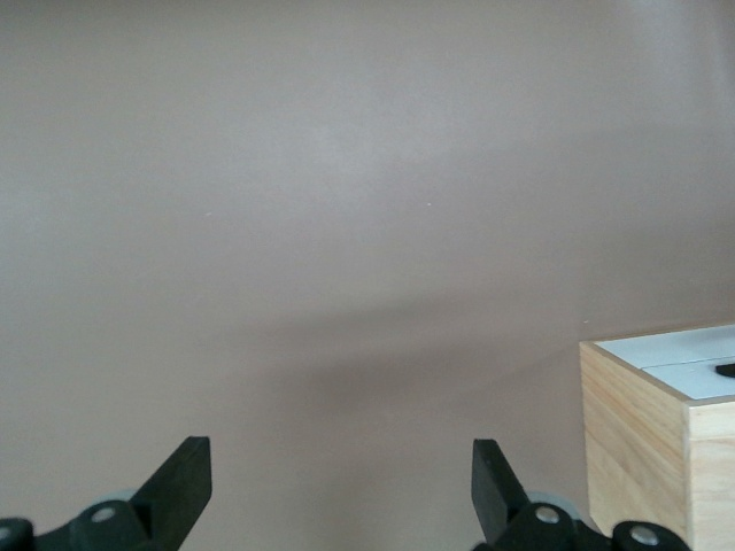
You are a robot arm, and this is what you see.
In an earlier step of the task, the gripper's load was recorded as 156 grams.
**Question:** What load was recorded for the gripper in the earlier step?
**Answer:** 156 grams

**Question:** For this image, determine the depth of the surface at column 198, row 321. I need it in centimeters. Tell me briefly.
**Answer:** Looks like 57.6 centimetres.

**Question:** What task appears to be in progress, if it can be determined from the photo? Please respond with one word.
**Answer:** Unclear

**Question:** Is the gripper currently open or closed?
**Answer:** It is open.

**Question:** In this picture, how far from the camera is the oak casing at pixel column 637, row 442? I need it in centimeters. Tell me briefly.
**Answer:** Somewhere near 47.2 centimetres.

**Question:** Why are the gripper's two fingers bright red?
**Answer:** They are black, not red.

